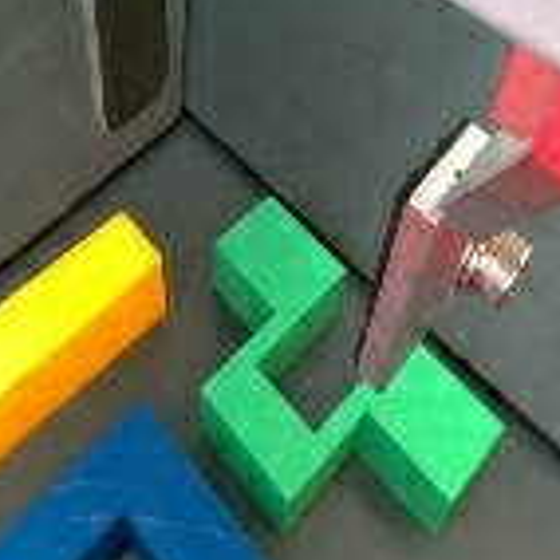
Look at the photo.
What's the distance from my viewpoint to pixel (45, 140)? [mm] A rough figure will do.

I'd estimate 374 millimeters.

How far away does pixel (364, 364) sit from the point where this was shot? [mm] A rough figure will do.

About 140 millimeters from the camera.

Point to a green block.

(281, 447)

